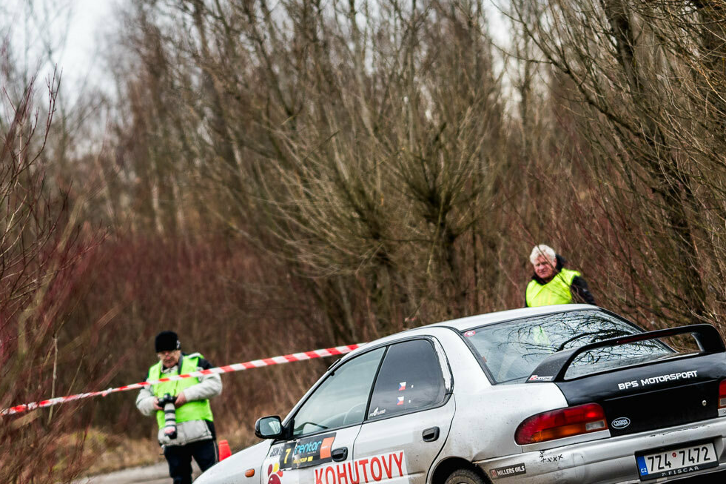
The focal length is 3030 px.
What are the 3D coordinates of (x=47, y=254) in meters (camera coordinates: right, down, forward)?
(-1.65, 0.07, 15.82)

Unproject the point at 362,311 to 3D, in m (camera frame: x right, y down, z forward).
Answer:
(-0.01, 1.24, 53.98)

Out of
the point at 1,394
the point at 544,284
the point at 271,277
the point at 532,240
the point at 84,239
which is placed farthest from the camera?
the point at 271,277

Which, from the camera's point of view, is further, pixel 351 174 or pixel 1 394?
pixel 351 174

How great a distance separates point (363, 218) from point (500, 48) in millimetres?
16896

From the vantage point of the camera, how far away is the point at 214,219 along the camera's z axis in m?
71.3

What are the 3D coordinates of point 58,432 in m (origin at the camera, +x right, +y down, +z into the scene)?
(-1.21, 0.75, 11.96)

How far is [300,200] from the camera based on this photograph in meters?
47.0

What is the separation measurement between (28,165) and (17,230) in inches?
84.4

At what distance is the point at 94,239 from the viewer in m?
14.0

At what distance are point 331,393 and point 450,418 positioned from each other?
244cm

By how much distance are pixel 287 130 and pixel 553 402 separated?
33.6m

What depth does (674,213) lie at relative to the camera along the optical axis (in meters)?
26.8

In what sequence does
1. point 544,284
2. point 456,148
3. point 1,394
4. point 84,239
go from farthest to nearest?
point 456,148 > point 544,284 > point 84,239 > point 1,394

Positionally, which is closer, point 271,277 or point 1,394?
point 1,394

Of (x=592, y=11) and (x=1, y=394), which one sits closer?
(x=1, y=394)

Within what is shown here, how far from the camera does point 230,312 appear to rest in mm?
69940

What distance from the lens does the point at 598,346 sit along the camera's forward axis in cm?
1852

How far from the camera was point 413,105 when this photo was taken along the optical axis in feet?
146

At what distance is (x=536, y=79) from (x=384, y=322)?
6.63 meters

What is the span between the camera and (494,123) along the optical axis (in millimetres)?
45350

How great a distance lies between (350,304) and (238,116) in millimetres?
3931

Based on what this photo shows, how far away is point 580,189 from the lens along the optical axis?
3382 centimetres
